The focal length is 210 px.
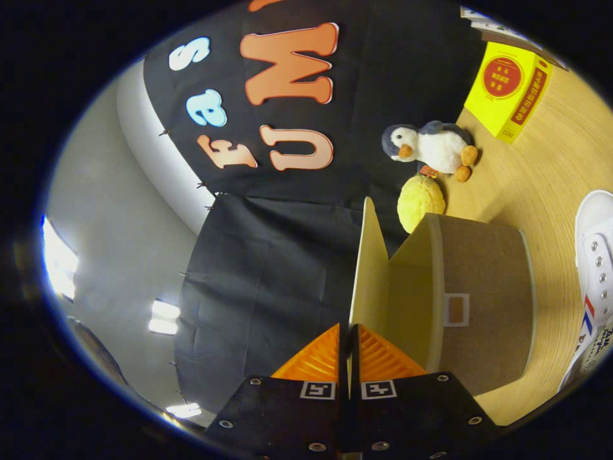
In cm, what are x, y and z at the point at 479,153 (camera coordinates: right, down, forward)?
(35.3, -19.7, 30.3)

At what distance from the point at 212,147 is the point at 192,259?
74.1 centimetres

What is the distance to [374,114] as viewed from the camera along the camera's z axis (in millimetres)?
579

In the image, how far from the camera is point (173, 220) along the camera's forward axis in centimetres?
221.5

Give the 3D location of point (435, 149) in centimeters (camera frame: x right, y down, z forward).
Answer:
(26.3, -20.4, 35.5)

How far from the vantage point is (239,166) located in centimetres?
106.8

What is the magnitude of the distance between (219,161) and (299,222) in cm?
61.7

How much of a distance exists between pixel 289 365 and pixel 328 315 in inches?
34.61

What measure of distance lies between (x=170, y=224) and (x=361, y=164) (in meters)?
2.34

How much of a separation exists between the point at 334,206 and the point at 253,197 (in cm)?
54.4

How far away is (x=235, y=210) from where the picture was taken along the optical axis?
1.31 m

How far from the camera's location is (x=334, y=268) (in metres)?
1.00

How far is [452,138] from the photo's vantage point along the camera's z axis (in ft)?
1.05

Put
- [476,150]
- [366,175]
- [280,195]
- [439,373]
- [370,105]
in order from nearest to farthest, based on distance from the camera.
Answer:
[439,373] → [476,150] → [370,105] → [366,175] → [280,195]

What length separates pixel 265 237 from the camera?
1.16 meters

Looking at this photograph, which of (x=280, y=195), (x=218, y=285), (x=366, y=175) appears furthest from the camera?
(x=280, y=195)

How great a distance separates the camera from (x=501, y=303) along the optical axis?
0.14 metres

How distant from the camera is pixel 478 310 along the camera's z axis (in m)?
0.14

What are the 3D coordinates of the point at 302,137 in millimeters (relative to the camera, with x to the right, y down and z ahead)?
(-33, -428, 772)

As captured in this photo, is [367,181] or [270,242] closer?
[367,181]

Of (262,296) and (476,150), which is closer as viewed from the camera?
(476,150)

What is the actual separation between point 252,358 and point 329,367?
986mm

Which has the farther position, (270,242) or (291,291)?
(270,242)
